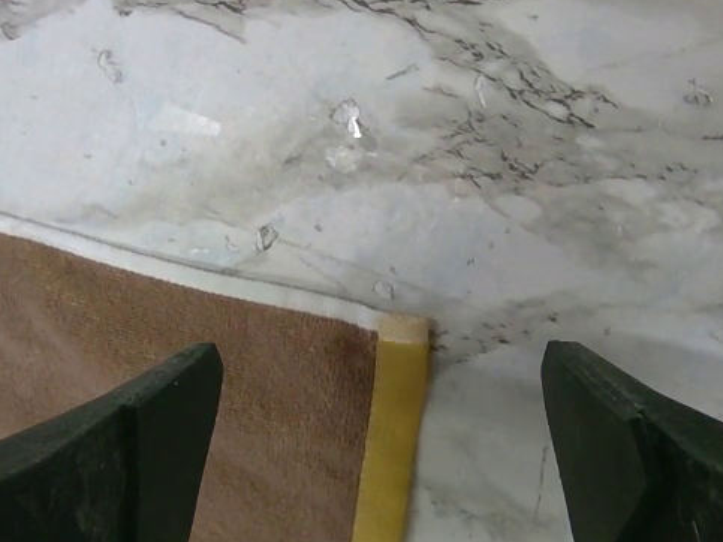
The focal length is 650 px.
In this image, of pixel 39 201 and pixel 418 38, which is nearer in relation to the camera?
pixel 418 38

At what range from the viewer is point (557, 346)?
15.5cm

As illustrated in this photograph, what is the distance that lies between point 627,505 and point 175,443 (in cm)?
7.9

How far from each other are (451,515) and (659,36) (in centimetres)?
14.9

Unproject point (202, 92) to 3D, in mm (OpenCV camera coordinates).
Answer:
(-50, -57, 210)

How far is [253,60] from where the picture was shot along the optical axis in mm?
204

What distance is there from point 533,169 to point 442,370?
0.064 m

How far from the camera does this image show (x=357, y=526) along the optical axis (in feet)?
0.670

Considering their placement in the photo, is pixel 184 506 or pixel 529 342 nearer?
pixel 184 506

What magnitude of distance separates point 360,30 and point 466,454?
13.0 centimetres

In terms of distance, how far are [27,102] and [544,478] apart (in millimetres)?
211

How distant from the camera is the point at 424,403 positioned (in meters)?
0.194

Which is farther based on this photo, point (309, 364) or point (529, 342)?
point (309, 364)

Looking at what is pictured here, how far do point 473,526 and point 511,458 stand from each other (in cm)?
2.4

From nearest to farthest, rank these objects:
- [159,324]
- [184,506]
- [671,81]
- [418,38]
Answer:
[184,506], [671,81], [418,38], [159,324]

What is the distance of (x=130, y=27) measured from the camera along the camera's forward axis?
0.710ft

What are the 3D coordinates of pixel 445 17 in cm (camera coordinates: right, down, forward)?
(2.4, -7.2, 18.4)

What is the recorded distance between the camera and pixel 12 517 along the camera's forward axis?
74 millimetres

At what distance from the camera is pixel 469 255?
187 mm

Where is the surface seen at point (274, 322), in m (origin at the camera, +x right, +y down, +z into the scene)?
(-0.027, 0.016, 0.208)

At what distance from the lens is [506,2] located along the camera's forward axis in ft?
0.584

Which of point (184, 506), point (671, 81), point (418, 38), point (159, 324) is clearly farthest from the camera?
point (159, 324)

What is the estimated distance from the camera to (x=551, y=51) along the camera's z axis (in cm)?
17.5
